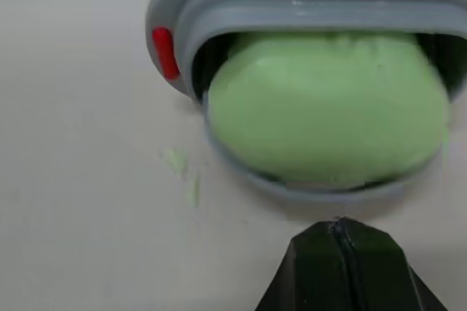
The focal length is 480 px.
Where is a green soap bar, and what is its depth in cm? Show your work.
Position in the image: (323, 105)
Opposite edges: (207, 112), (450, 112)
Apparent span = 450 - 207 = 243 px
Physical span ≈ 5.1 cm
Distance = focal length × physical span / apparent span = 480 × 5.1 / 243 = 10.1 cm
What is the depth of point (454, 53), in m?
0.103
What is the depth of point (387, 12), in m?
0.092
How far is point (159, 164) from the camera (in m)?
0.122
